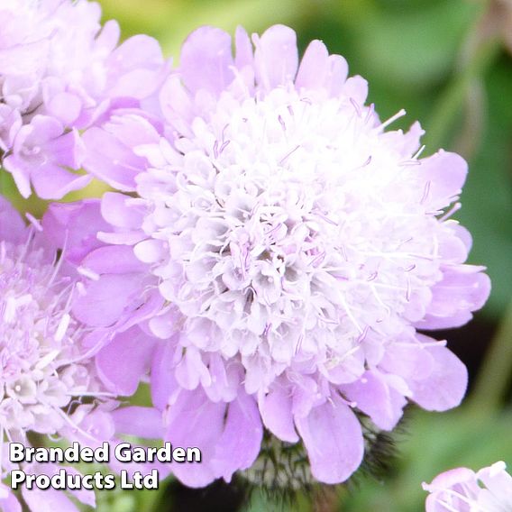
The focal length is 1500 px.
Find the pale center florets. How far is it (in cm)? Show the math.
Position in the image: (293, 232)
Endpoints: (152, 169), (428, 291)
Apparent size = sqrt((428 - 152)**2 + (291 - 169)**2) = 302 px
True size ~ 3.2 cm
Distance = focal length * true size / apparent size = 1500 * 3.2 / 302 = 15.9 cm
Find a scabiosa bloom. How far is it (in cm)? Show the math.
Position in the image: (282, 256)
Endpoints: (203, 29), (351, 472)
Apparent size = sqrt((351 - 203)**2 + (472 - 29)**2) = 467 px
True size ~ 5.1 cm
Distance = focal length * true size / apparent size = 1500 * 5.1 / 467 = 16.4 cm
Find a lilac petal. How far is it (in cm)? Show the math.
Position in the image: (196, 434)
Endpoints: (196, 389), (196, 487)
Apparent size = 487 - 389 = 98 px
True size ~ 1.1 cm
Distance = focal length * true size / apparent size = 1500 * 1.1 / 98 = 16.8 cm
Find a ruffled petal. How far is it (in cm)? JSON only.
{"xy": [332, 441], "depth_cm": 16.5}
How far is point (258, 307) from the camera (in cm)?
15.9
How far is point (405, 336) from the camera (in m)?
0.167
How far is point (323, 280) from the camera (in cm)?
16.0
